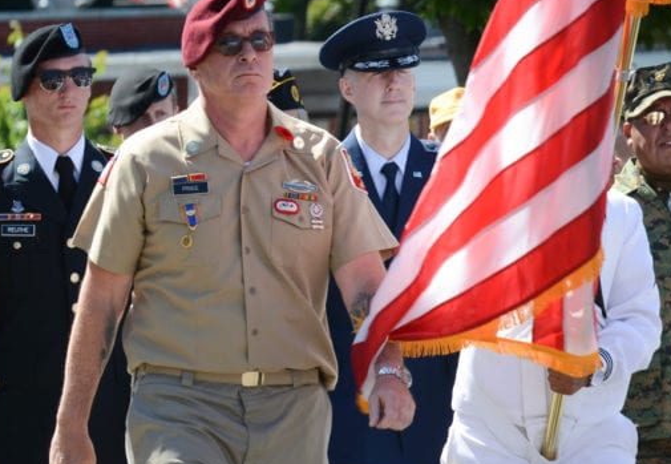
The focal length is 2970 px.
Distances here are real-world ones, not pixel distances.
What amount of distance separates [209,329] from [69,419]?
1.57ft

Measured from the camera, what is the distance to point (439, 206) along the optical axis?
28.5 feet

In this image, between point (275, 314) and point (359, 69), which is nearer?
point (275, 314)

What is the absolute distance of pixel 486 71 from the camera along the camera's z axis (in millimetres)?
8662

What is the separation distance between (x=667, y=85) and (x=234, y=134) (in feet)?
8.74

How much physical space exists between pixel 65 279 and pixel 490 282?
1975 millimetres

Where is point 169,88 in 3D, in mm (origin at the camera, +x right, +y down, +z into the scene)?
(-718, -620, 12837)

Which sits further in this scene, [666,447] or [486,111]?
[666,447]

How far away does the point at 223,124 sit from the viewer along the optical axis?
28.1 feet

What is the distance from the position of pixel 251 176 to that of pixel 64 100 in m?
1.96

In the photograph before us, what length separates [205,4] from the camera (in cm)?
842

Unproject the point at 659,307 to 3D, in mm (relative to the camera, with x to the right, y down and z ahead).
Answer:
(1059, 247, 9709)

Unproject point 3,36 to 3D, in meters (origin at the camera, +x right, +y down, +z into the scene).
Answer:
(-6.61, -3.89, 59.11)

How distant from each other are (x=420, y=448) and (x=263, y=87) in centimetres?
260

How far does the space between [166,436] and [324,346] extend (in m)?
0.61

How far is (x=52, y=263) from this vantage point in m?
9.92

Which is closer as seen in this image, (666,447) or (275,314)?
(275,314)

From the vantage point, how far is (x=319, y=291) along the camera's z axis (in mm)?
8622

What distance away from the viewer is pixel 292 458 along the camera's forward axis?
328 inches

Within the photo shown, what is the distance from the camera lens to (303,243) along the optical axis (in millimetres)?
8459

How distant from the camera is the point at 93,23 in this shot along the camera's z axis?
59.2m
